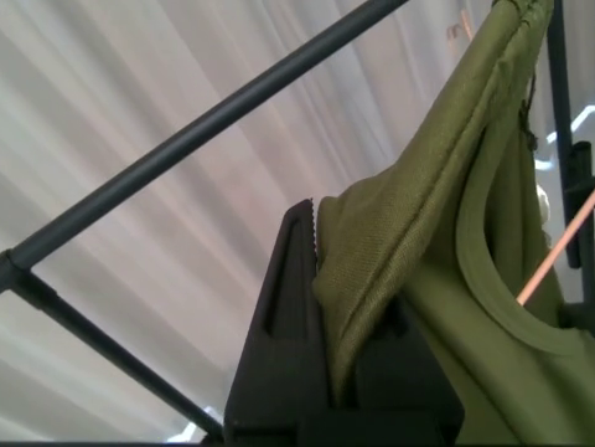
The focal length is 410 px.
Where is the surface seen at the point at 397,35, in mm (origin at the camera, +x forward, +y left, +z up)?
(1193, -294, 552)

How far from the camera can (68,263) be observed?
1020mm

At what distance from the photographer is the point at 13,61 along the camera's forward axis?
2.613ft

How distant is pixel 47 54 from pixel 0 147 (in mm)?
227

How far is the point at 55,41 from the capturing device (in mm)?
814

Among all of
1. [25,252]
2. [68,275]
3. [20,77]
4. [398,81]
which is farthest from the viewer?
[398,81]

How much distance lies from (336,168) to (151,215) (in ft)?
1.892

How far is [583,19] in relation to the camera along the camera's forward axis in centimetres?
144.8

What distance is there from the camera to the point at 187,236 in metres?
1.167

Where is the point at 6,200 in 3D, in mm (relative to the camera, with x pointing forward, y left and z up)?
(896, 664, 52)

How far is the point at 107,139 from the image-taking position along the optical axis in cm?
94.2

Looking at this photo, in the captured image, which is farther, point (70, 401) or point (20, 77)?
point (70, 401)

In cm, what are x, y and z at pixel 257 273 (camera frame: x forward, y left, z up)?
(132.3, 13.1, -16.5)

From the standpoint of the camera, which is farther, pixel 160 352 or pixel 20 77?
pixel 160 352

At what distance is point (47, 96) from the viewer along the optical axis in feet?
2.788

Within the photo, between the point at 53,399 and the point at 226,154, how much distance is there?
883 mm

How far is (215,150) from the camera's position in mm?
1087

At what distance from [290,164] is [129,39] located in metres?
0.539

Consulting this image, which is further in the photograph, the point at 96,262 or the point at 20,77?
the point at 96,262

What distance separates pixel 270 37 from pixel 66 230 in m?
0.812

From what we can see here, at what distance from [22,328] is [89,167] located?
464 mm

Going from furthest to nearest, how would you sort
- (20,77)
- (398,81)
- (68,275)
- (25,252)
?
(398,81) → (68,275) → (20,77) → (25,252)

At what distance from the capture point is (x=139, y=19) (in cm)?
86.7
